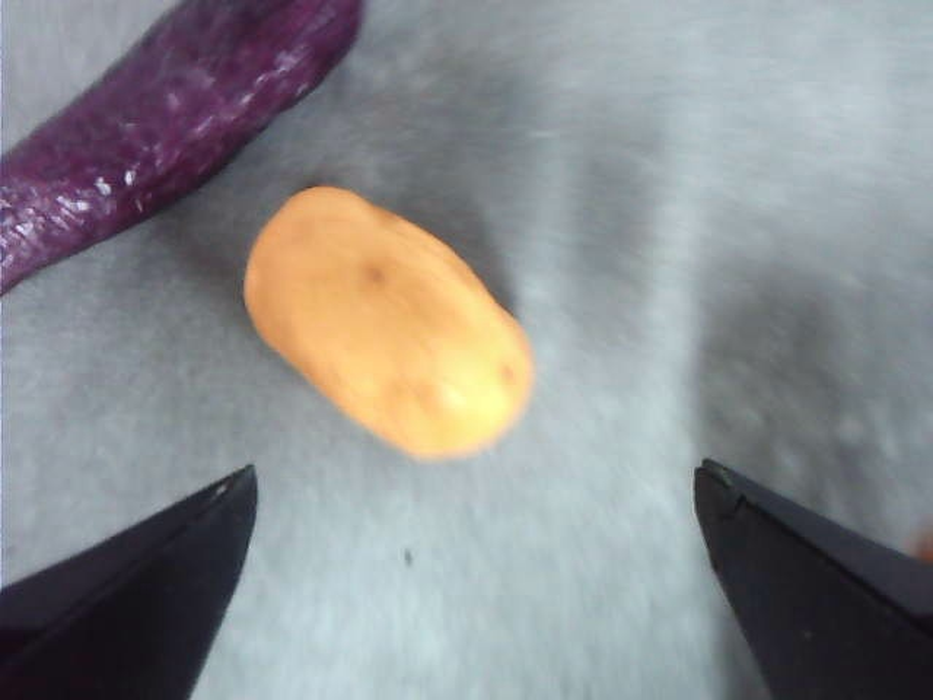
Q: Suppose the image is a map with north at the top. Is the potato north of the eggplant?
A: No.
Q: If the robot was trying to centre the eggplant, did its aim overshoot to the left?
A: No.
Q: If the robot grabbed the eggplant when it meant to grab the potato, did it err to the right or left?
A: Left.
